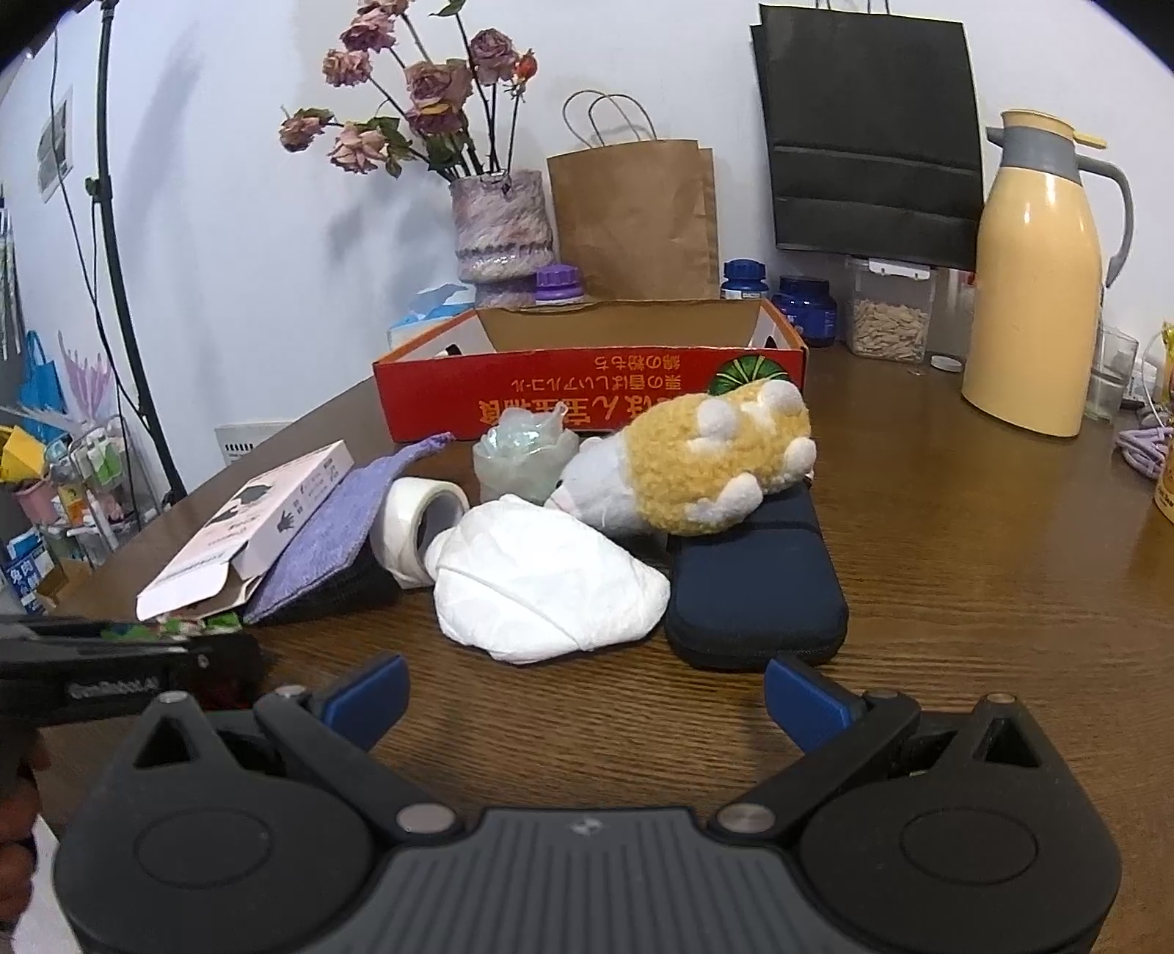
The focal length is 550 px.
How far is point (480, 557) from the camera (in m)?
0.24
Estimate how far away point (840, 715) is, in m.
0.09
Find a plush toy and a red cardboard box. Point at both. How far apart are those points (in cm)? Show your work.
Plush toy: at (690, 468), depth: about 20.7 cm
Red cardboard box: at (609, 359), depth: about 35.9 cm
Offset in the image plane: about 9.6 cm
Depth offset = 35.9 - 20.7 = 15.2 cm
Straight-line distance = sqrt(offset in the image plane^2 + depth offset^2) = sqrt(9.6^2 + 15.2^2) = 18.0 cm
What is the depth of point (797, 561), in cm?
21.7
